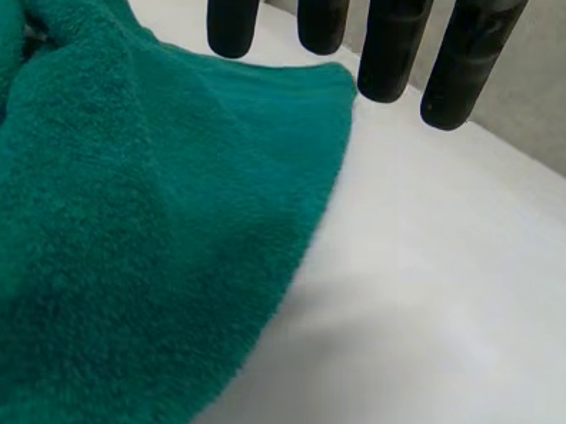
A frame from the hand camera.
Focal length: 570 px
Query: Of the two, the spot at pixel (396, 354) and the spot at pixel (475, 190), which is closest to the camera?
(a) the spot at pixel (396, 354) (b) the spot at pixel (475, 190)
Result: (a) the spot at pixel (396, 354)
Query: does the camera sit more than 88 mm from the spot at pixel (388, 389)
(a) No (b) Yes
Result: (b) Yes
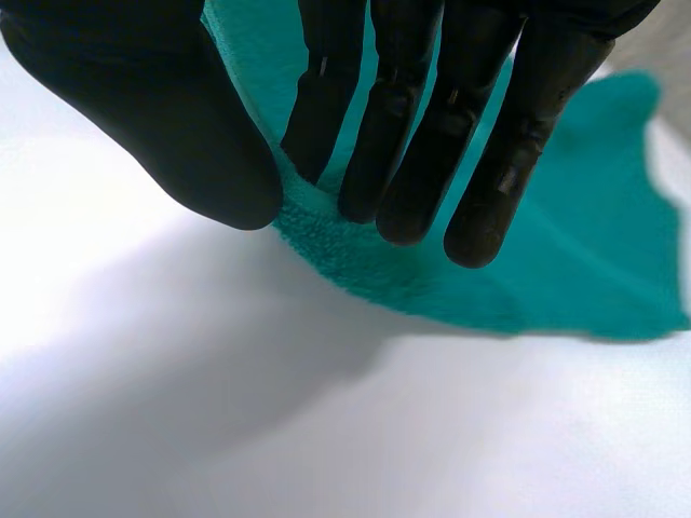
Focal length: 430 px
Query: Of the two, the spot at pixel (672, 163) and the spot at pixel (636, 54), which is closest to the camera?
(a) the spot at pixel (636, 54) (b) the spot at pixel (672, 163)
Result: (b) the spot at pixel (672, 163)
